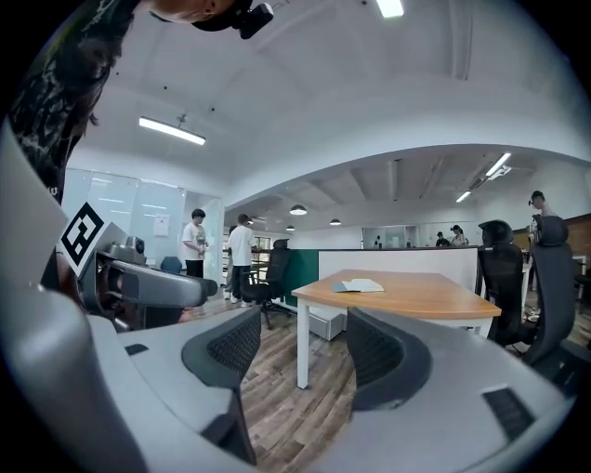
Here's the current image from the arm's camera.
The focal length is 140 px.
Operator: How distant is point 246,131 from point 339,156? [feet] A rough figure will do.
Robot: 8 feet
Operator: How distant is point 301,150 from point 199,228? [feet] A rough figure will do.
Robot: 8 feet
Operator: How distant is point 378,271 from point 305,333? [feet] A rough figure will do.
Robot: 3 feet
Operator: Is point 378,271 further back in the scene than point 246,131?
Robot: No
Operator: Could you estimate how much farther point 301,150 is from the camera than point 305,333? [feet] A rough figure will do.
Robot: 5 feet
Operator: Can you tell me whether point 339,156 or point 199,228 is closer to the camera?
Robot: Point 339,156
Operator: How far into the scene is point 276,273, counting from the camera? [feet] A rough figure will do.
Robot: 6 feet
